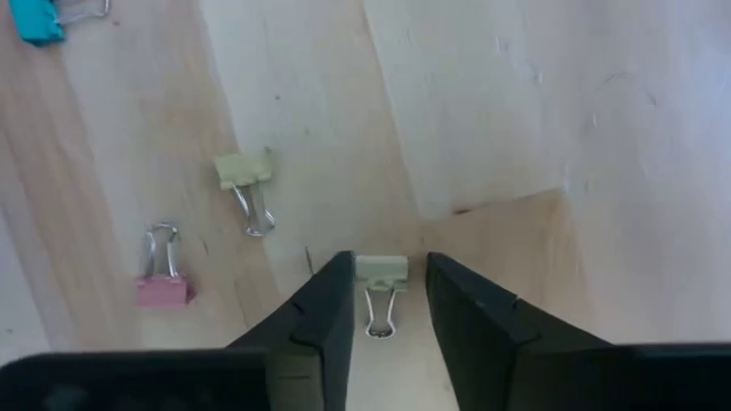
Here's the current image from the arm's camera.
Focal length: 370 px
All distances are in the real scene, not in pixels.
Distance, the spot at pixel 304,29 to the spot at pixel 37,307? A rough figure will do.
12 centimeters
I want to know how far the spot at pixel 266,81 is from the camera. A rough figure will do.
10 centimeters
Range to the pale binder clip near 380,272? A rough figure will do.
11 centimeters
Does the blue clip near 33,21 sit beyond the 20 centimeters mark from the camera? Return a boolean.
False
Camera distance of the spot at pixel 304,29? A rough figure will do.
10 centimeters
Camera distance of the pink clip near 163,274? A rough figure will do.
11 centimeters
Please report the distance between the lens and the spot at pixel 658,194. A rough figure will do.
10 centimeters
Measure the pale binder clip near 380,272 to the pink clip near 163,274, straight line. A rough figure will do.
6 centimeters
